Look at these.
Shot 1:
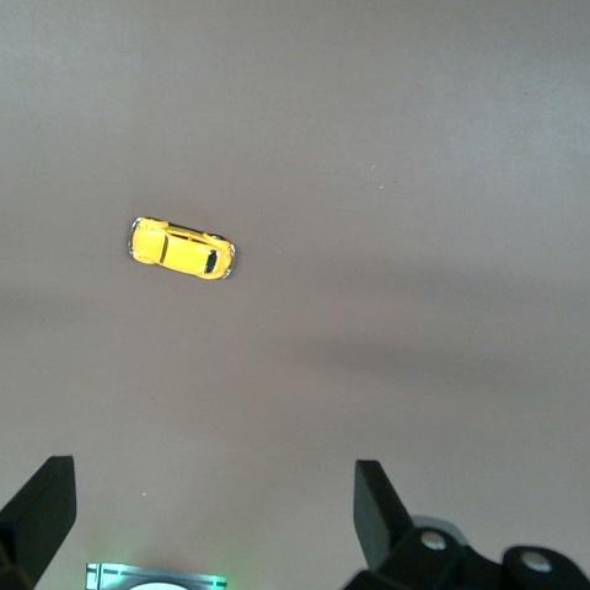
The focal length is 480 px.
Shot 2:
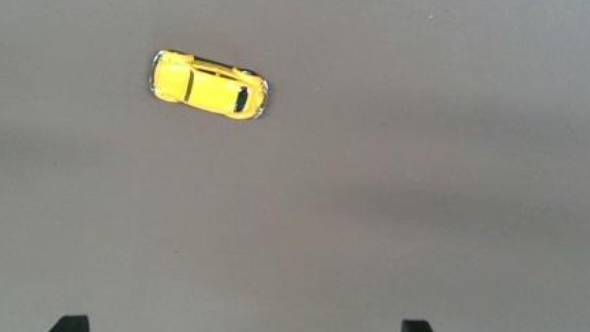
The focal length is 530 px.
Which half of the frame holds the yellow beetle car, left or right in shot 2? Left.
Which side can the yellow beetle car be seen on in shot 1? Left.
